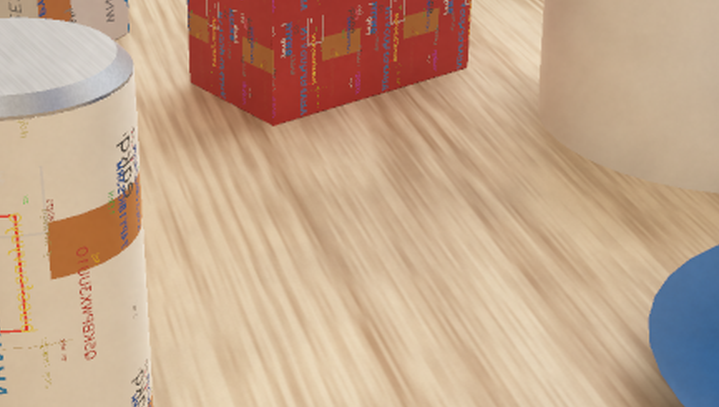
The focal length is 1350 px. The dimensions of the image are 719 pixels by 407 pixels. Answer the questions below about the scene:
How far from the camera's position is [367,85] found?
2.145 feet

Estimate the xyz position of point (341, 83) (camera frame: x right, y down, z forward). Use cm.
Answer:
(-0.9, -5.7, 64.2)

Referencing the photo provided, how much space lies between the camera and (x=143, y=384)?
39.5 centimetres

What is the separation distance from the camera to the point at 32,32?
0.37m

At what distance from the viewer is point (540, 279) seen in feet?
1.65

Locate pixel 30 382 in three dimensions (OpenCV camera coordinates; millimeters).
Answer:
(-88, 48, 364)

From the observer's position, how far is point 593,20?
57.3 cm

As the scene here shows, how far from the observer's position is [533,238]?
531mm

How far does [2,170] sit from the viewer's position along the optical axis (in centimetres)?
33.6

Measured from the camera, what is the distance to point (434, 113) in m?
0.64
